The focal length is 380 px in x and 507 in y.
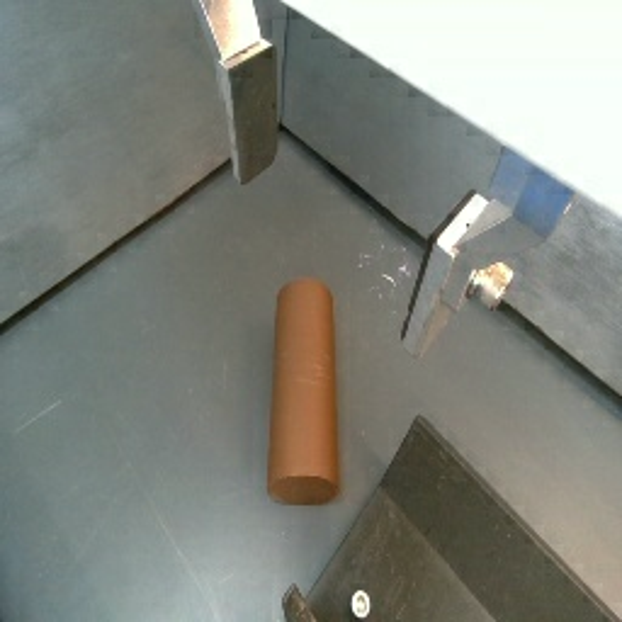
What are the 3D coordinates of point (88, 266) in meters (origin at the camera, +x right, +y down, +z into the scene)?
(-0.177, -0.029, 0.312)

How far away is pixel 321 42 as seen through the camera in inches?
14.41

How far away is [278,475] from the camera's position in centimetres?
19.9

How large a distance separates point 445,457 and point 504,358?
10.4cm

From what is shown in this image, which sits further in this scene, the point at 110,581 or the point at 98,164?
the point at 98,164

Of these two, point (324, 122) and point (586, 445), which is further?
point (324, 122)

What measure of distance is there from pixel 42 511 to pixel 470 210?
25.7cm

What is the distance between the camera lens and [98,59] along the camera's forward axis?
0.983 feet

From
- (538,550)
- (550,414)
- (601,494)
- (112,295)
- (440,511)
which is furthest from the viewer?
(112,295)

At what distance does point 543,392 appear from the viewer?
0.262 metres

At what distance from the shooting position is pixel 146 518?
222 millimetres

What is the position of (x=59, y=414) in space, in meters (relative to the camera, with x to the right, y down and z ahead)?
(-0.163, 0.050, 0.251)

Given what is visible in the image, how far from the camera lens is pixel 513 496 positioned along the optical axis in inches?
9.02

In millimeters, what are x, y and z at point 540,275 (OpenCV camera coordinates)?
(172, -21, 273)

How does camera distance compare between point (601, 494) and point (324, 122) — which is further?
point (324, 122)

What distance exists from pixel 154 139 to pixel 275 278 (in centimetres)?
14.1

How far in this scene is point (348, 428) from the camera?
0.816 ft

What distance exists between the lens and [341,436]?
246 millimetres

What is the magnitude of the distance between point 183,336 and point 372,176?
0.193 m

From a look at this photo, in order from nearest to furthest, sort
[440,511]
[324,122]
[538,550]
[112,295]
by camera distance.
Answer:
[538,550] → [440,511] → [112,295] → [324,122]

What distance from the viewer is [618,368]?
25.1 cm

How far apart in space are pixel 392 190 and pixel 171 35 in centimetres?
21.7

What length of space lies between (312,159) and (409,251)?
12.4 cm
